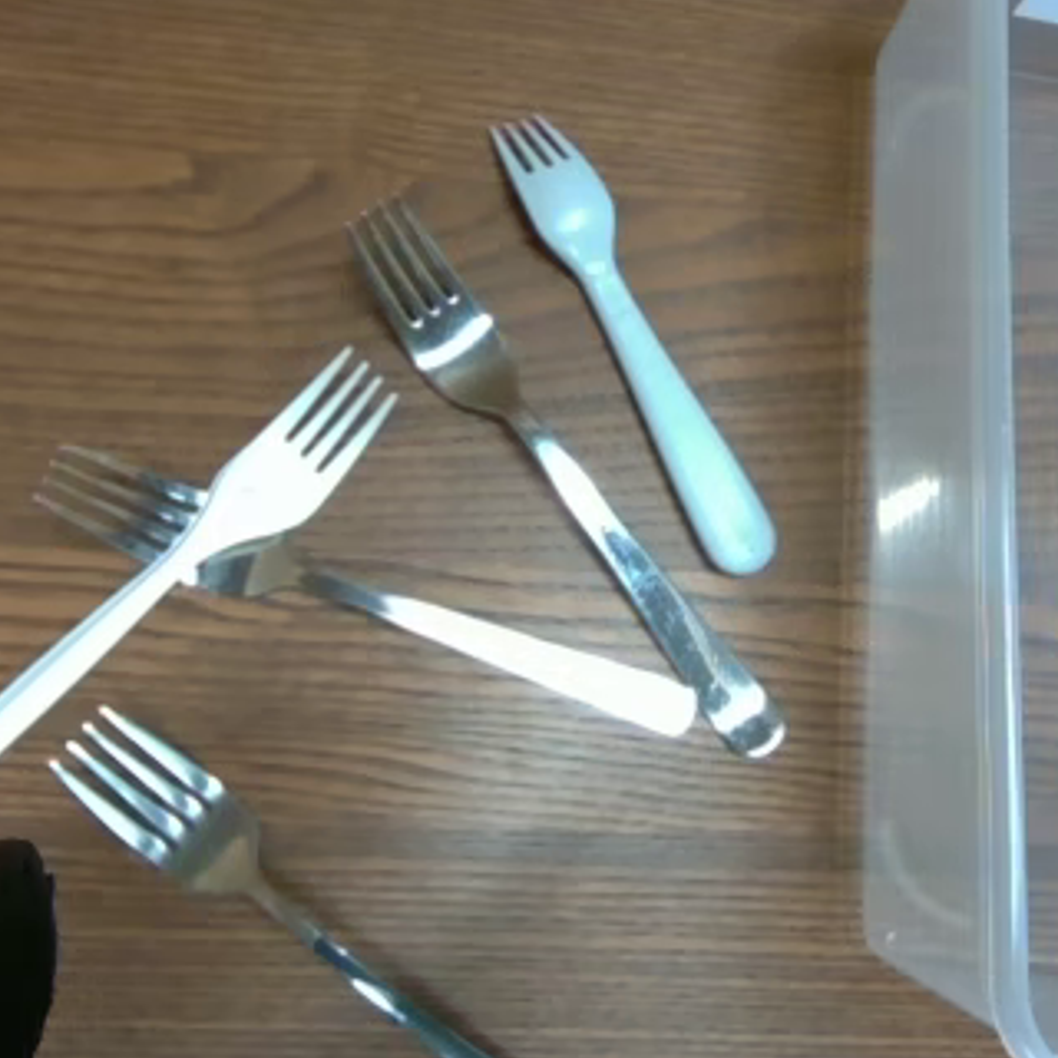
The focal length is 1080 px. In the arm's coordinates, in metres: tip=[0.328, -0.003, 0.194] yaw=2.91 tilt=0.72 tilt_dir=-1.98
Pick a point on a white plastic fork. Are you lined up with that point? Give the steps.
White plastic fork: pixel (560, 186)
Spot straight below the gripper: (462, 820)
Offset right in the image ≈ 0.023 m
Offset up in the image ≈ 0.186 m
Image right, in the arm's axes = (cos(yaw), sin(yaw)) = (cos(2.91), sin(2.91)) = (-0.973, 0.230)
Image up, in the arm's axes = (-sin(yaw), cos(yaw)) = (-0.230, -0.973)
Move = offset right * image right + offset up * image up = 0.023 * (-0.973, 0.230) + 0.186 * (-0.230, -0.973) = (-0.065, -0.176) m
New position = tip + move = (0.328, -0.003) + (-0.065, -0.176) = (0.263, -0.179) m
Length of the move = sqrt((-0.065)^2 + (-0.176)^2) = 0.188 m
Lined up (within 0.02 m)? 0.188 >= 0.02, so no
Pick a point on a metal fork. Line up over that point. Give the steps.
Metal fork: pixel (441, 325)
Spot straight below the gripper: (462, 820)
Offset right in the image ≈ -0.011 m
Offset up in the image ≈ 0.140 m
Image right, in the arm's axes = (cos(yaw), sin(yaw)) = (cos(2.91), sin(2.91)) = (-0.973, 0.230)
Image up, in the arm's axes = (-sin(yaw), cos(yaw)) = (-0.230, -0.973)
Move = offset right * image right + offset up * image up = -0.011 * (-0.973, 0.230) + 0.140 * (-0.230, -0.973) = (-0.021, -0.139) m
New position = tip + move = (0.328, -0.003) + (-0.021, -0.139) = (0.307, -0.142) m
Length of the move = sqrt((-0.021)^2 + (-0.139)^2) = 0.141 m
Lined up to begin with (within 0.02 m)? 0.141 >= 0.02, so no
